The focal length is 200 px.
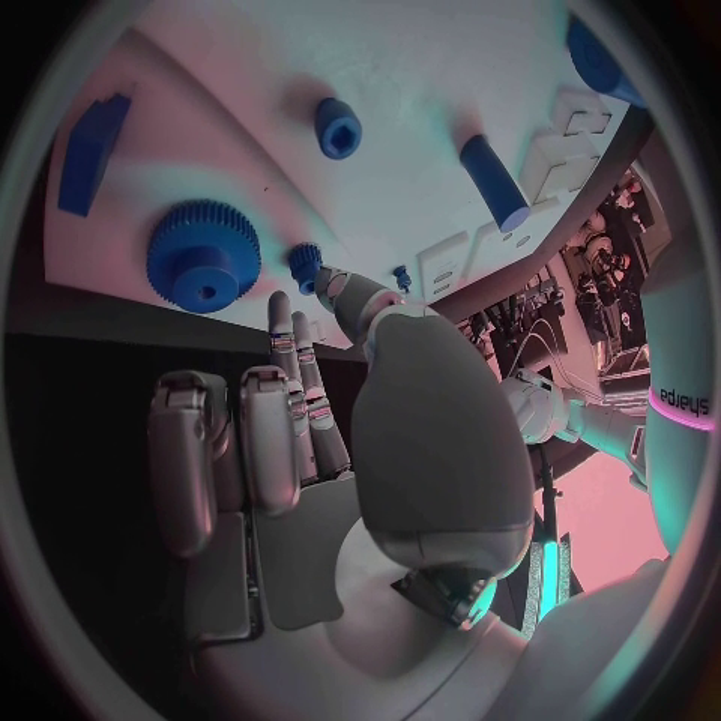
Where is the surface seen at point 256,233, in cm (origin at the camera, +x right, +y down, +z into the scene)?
(-5.4, -5.6, 9.6)

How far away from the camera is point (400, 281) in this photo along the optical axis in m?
0.194

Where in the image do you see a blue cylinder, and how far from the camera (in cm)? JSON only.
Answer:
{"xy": [493, 181], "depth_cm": 6.5}

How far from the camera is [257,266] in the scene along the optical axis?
4.01 inches

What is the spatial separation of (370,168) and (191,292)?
0.335 feet

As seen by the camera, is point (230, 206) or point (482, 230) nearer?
point (230, 206)

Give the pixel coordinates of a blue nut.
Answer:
(337,126)

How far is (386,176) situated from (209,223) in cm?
9.0

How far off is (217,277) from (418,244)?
0.512 ft

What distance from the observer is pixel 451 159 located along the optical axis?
0.289 feet

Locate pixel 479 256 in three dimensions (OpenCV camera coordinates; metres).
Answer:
(0.147, -0.098, 0.201)

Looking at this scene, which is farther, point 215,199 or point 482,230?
point 482,230

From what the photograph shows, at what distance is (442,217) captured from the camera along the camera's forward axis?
13.6 cm

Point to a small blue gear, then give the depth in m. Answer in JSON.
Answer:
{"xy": [307, 266], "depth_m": 0.121}

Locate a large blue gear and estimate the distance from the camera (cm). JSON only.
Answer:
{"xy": [203, 256], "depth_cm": 7.3}

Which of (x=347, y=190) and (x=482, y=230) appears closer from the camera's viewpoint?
(x=347, y=190)

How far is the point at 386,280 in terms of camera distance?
0.677 ft

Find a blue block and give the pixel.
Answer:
(95, 138)

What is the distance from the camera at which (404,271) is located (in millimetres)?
194

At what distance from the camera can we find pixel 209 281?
8.1cm

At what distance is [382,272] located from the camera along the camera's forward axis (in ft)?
0.627

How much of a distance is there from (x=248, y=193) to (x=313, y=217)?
3.9 cm
